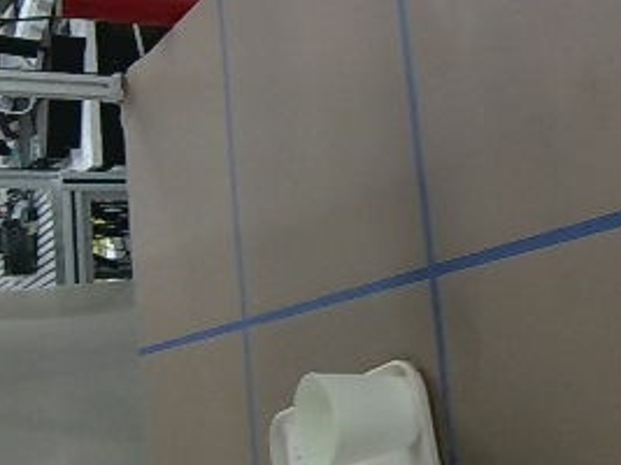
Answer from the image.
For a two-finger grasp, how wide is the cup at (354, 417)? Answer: I'd estimate 6.6 centimeters.
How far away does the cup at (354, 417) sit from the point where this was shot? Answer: Close to 81.7 centimeters.
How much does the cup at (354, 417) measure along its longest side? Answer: around 9.5 centimeters
